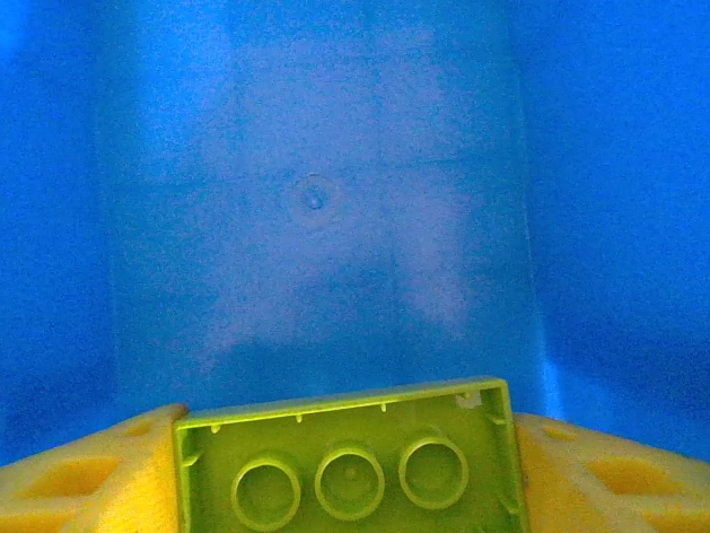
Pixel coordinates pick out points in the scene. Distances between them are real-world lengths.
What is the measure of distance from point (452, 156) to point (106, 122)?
0.101 m

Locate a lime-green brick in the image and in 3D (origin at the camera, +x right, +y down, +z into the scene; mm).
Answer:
(349, 464), at (-1, 36, 81)

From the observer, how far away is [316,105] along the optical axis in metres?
0.129

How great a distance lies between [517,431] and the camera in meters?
0.082

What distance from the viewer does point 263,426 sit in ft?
0.271

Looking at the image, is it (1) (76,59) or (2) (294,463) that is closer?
(2) (294,463)

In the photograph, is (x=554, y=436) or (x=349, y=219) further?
(x=349, y=219)

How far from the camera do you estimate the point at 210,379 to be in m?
0.123

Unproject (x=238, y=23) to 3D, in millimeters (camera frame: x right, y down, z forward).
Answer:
(-34, -72, 130)

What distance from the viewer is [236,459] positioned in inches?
3.22

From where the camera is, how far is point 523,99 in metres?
0.127

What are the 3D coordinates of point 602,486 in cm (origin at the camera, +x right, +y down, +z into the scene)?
(3.5, 3.1, 6.2)

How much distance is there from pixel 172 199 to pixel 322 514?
9.2 centimetres

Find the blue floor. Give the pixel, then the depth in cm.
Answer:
[321,199], 12.7 cm

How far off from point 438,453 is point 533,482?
1.6 cm

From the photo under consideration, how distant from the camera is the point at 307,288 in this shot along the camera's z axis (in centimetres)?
12.5

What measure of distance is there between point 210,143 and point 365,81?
0.159 feet

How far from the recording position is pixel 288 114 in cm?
12.8
